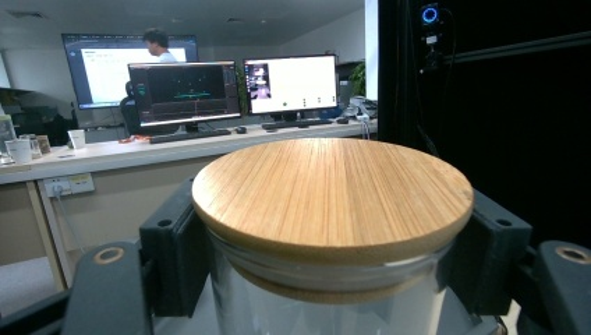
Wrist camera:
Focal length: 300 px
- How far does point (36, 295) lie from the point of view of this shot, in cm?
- About 158.9 centimetres.
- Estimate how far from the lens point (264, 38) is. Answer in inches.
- It's 207.0 inches away.
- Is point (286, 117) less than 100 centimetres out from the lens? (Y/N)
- N
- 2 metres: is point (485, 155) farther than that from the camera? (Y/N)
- N
